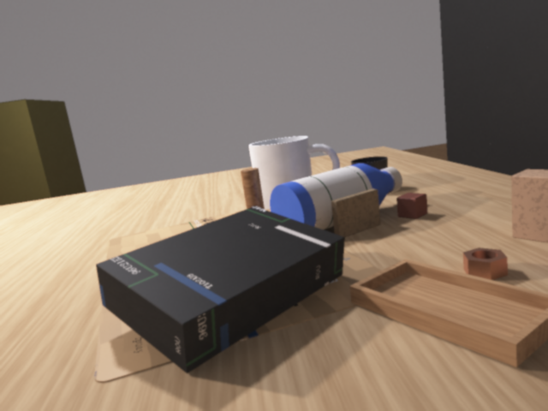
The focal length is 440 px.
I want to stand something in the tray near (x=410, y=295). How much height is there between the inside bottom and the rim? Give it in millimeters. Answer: 8 mm
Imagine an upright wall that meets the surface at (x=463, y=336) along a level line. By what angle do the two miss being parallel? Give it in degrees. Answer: 0°
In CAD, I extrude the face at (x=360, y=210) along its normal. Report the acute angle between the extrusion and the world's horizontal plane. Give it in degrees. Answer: 0°
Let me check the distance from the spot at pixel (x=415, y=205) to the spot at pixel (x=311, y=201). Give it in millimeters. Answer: 115 mm
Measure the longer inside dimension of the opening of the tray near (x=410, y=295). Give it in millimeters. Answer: 100 mm
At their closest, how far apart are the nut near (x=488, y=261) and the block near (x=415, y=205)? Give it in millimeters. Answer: 132 mm
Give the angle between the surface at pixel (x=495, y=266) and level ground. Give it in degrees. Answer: 89°
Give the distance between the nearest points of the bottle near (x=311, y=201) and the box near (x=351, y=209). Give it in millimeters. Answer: 6 mm
